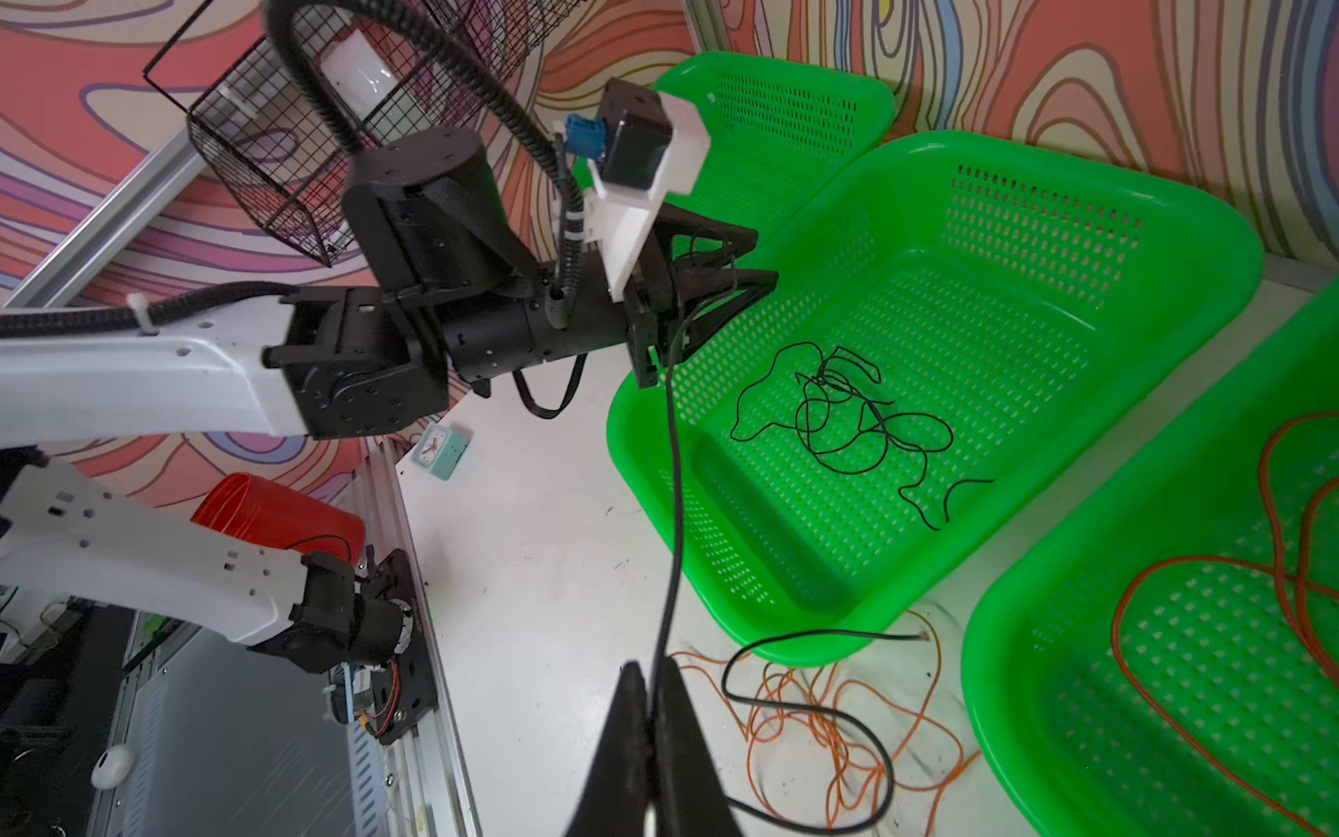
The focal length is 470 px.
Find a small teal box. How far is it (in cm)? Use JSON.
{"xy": [439, 448], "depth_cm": 61.8}
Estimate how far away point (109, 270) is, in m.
0.486
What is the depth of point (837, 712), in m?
0.318
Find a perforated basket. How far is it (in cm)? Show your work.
Pixel: (1025, 277)
Edges: (797, 213), (1041, 489)
Span in the image = √((1041 − 797)² + (489 − 213)²) = 368 px
Physical span ≈ 27.2 cm
Distance = focal length × physical span / span in the image = 470 × 27.2 / 368 = 34.7 cm
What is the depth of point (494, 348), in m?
0.274
